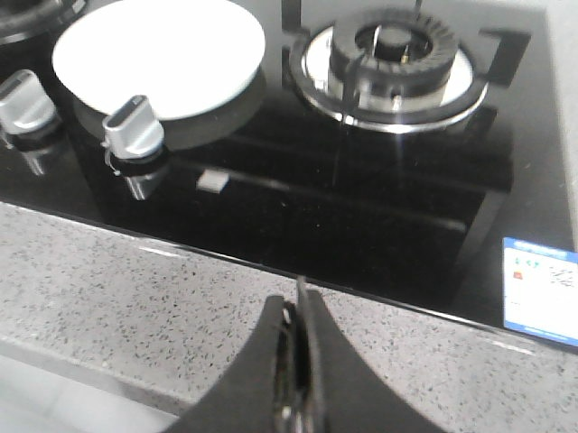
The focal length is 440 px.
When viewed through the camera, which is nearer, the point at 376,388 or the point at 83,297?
the point at 376,388

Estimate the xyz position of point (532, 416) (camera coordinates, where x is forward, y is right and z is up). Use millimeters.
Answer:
(230, 126, -108)

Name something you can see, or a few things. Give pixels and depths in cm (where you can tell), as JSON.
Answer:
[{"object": "plate", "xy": [158, 53]}, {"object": "blue-and-white sticker", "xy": [542, 291], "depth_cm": 26.9}]

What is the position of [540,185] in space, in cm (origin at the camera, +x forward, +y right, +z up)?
(32.7, 18.5, 1.5)

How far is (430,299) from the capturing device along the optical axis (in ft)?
0.874

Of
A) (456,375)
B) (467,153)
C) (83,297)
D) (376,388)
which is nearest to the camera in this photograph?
(376,388)

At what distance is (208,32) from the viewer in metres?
0.446

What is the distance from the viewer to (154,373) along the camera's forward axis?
0.794 feet

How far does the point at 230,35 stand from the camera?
1.418ft

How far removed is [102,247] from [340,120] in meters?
0.207

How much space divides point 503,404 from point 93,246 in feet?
0.849

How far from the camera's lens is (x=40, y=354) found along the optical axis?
251 mm

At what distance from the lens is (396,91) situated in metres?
0.371

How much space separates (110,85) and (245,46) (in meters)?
0.126

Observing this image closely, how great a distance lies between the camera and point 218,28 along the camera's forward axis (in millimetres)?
443

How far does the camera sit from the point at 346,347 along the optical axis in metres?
0.085

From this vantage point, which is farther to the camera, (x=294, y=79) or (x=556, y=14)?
(x=556, y=14)

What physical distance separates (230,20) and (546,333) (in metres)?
0.375
